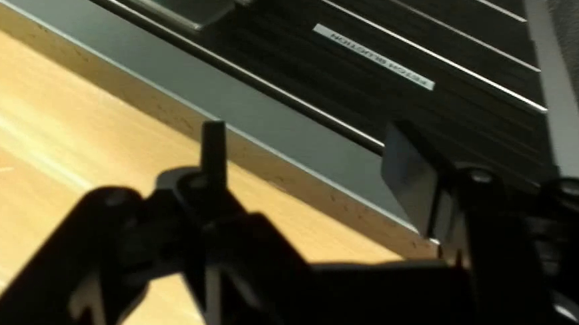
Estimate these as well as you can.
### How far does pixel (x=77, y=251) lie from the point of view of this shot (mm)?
Around 94 mm.

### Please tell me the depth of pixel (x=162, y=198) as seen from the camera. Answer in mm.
About 118 mm.

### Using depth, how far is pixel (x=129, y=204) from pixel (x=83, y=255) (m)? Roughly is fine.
Roughly 0.02 m.

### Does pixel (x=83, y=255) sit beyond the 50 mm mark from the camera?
Yes.

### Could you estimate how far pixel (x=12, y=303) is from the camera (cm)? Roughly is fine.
Somewhere near 8 cm.

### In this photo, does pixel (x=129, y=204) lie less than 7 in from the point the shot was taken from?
Yes.

